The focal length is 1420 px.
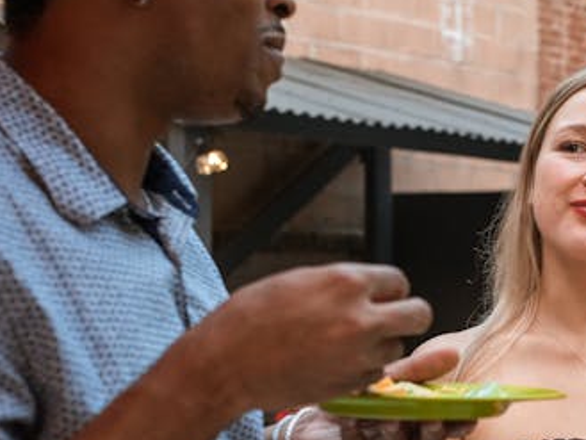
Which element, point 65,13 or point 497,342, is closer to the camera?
point 65,13

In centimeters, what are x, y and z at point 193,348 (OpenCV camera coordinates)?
(-8, 10, 115)

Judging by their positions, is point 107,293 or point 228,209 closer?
point 107,293

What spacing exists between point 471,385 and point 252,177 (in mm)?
8480

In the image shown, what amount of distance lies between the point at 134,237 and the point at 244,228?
26.8ft

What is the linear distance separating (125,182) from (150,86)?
12 centimetres

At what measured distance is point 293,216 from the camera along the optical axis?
1019 centimetres

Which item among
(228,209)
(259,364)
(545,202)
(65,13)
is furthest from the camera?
(228,209)

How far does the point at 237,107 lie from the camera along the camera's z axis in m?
1.41

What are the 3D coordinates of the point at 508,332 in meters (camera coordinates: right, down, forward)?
(0.40, 0.21, 2.63)

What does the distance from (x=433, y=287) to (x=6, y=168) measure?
896 cm

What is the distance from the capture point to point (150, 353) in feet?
4.33

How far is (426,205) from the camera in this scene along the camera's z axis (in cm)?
1021

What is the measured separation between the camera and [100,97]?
4.58 ft

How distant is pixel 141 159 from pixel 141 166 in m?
0.01

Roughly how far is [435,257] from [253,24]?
29.0ft

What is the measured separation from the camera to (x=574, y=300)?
2.60m

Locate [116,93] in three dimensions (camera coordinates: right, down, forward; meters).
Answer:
(-0.17, -0.12, 1.39)

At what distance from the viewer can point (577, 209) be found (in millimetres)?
2532

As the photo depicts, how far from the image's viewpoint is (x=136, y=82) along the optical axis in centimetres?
137

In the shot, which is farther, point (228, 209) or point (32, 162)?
point (228, 209)

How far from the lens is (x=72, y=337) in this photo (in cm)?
123

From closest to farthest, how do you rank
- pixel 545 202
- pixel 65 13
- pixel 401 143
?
pixel 65 13 → pixel 545 202 → pixel 401 143
